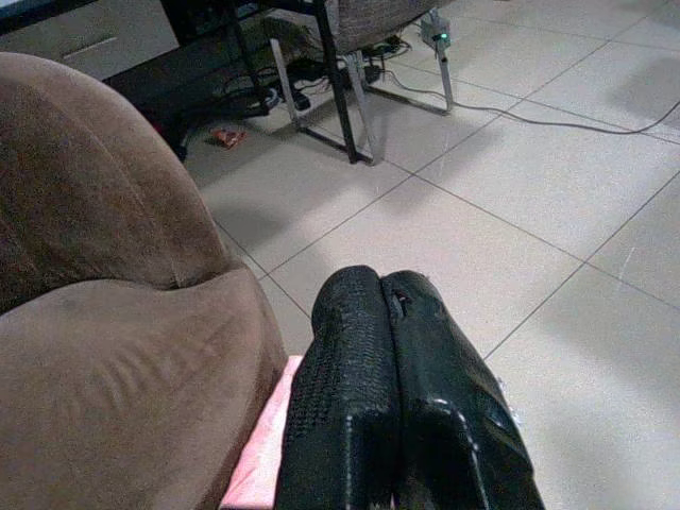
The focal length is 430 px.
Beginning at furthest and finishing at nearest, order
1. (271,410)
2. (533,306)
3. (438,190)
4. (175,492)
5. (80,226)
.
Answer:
1. (438,190)
2. (533,306)
3. (80,226)
4. (271,410)
5. (175,492)

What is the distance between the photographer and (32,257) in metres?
0.669

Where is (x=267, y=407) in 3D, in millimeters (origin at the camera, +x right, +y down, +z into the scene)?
(-93, 189, 534)

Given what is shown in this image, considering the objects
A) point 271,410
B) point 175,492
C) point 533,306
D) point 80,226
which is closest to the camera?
point 175,492

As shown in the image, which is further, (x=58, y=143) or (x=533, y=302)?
(x=533, y=302)

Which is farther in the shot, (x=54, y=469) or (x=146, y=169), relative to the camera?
(x=146, y=169)

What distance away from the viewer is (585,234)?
1025 millimetres

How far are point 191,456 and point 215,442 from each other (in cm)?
2.8

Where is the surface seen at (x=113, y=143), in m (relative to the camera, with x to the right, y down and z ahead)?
(-0.292, -0.141, 0.548)

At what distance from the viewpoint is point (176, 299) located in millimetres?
632

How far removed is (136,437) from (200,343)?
0.130 metres

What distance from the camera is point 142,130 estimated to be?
0.566 meters

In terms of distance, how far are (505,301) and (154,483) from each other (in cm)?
75.8

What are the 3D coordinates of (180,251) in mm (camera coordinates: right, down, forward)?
(-227, -5, 603)

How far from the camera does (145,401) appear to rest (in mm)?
506

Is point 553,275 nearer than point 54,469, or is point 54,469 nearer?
point 54,469

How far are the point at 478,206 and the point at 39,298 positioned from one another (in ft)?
3.252

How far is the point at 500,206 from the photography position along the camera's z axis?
1.142 meters

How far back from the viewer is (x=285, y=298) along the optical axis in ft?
3.531

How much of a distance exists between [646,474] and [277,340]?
0.623m

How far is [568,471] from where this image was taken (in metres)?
0.709

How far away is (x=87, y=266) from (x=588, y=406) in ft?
2.893

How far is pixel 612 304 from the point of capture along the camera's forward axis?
35.15 inches
